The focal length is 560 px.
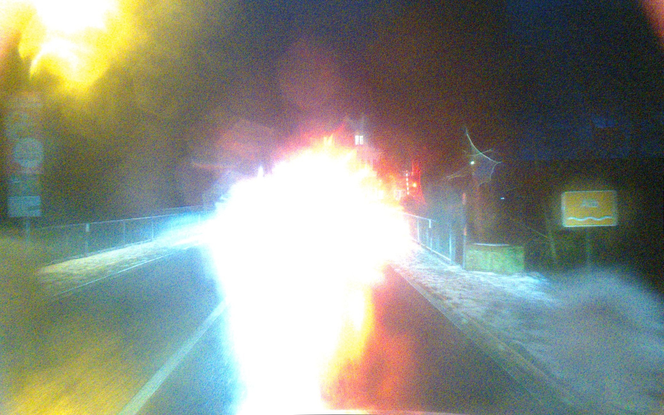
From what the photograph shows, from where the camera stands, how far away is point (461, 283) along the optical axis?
404 inches

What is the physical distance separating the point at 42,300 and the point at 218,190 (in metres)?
66.3

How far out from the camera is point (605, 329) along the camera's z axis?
21.3 ft

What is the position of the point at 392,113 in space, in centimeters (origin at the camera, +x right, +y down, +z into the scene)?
(345, -542, 3521)

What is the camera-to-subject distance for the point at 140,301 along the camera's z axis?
8.80 metres

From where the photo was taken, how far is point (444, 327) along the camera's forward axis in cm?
687

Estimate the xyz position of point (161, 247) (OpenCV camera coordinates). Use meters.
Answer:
(-6.20, 1.45, 19.72)

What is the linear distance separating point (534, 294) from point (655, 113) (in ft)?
18.8

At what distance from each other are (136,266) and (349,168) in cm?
5993

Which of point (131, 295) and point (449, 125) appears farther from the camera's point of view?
point (449, 125)

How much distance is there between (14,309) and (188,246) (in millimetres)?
11027

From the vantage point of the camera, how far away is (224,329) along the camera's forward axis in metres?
6.63

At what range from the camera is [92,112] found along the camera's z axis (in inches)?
901

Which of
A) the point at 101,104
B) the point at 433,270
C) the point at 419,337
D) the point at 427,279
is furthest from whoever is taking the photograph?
the point at 101,104

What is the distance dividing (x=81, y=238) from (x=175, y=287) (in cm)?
656

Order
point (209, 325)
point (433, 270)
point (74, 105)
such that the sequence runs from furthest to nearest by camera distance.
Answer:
1. point (74, 105)
2. point (433, 270)
3. point (209, 325)

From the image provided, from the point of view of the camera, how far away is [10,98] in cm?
1218

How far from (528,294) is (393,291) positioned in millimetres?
2212

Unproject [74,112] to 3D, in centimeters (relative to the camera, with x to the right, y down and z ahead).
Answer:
(-1060, -351, 2253)

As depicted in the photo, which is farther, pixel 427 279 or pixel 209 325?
pixel 427 279

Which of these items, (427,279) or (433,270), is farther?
(433,270)

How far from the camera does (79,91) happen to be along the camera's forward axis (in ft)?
77.1

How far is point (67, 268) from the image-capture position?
13.5 metres
